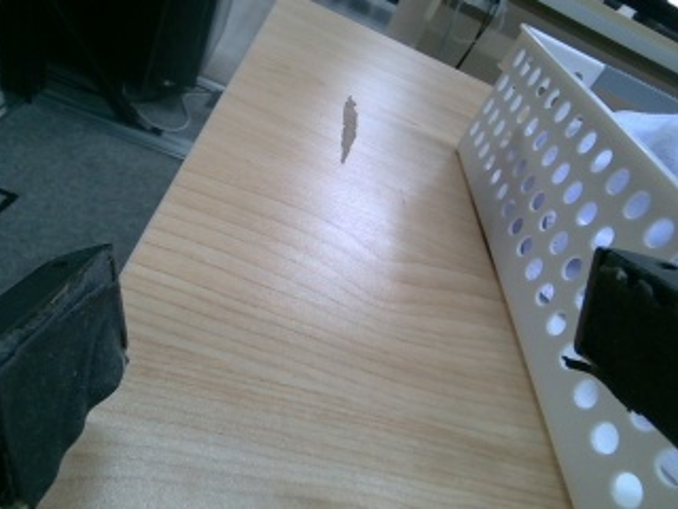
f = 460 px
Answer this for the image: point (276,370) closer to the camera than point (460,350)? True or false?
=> true
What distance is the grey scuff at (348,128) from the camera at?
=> about 0.270 m
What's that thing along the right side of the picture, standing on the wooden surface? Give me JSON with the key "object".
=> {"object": "white plastic basket with round holes"}
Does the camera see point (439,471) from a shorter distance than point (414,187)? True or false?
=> true
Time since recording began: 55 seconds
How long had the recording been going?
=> 55 seconds
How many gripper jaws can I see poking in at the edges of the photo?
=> There are two gripper jaws in view.
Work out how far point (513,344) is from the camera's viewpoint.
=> about 0.193 m
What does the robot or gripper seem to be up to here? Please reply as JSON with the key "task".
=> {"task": "unclear; the open gripper is held over a wooden surface, with nothing between its jaws"}
